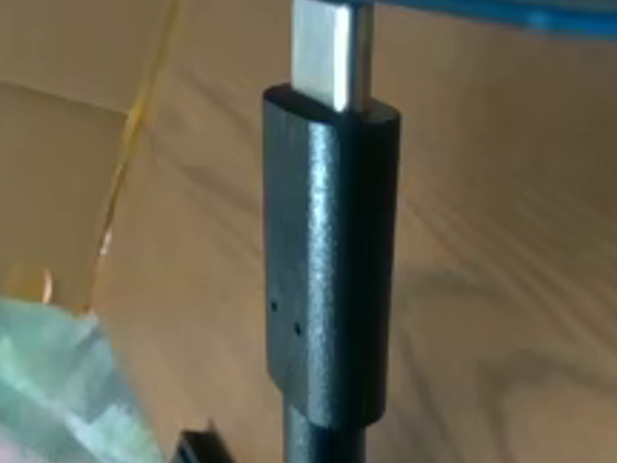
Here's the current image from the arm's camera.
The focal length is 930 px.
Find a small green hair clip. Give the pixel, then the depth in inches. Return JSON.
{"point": null, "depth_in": null}

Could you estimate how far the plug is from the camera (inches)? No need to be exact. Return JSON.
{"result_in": 3}

